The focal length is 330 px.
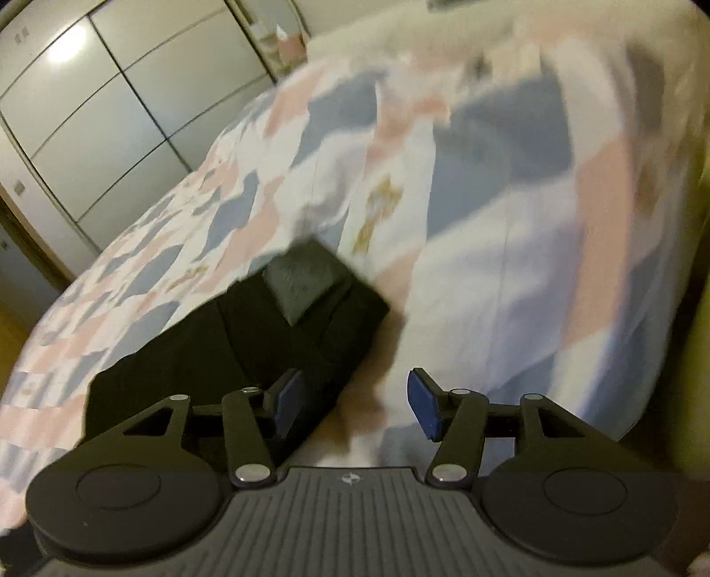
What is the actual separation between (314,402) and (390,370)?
0.168 feet

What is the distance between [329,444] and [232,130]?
106.1cm

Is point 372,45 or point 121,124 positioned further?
point 121,124

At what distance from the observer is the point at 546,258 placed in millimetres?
183

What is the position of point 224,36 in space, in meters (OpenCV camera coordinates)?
(-0.841, -1.743, 1.525)

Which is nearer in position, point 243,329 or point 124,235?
point 243,329

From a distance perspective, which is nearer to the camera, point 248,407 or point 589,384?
point 248,407

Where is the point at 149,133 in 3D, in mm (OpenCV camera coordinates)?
(-1301, -1080, 1626)

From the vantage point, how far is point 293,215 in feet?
1.18

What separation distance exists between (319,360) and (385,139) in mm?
250

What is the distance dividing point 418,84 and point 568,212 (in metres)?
0.28

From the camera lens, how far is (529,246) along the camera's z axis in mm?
187

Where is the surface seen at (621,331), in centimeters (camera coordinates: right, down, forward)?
(17.2, 1.9, 16.0)

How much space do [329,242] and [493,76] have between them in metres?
0.24

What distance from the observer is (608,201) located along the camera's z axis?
16.6 centimetres

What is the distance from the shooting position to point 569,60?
17.1cm

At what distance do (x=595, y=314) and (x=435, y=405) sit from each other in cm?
15.4

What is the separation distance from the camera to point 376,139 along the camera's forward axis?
343 mm

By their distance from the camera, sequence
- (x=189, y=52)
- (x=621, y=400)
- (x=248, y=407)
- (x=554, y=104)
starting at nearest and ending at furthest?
(x=248, y=407) < (x=621, y=400) < (x=554, y=104) < (x=189, y=52)

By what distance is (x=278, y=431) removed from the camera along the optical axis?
97 mm

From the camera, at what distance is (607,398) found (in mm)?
159

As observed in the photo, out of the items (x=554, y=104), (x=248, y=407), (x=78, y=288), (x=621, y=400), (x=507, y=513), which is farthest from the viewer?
(x=78, y=288)

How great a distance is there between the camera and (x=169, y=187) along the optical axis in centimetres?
185.7
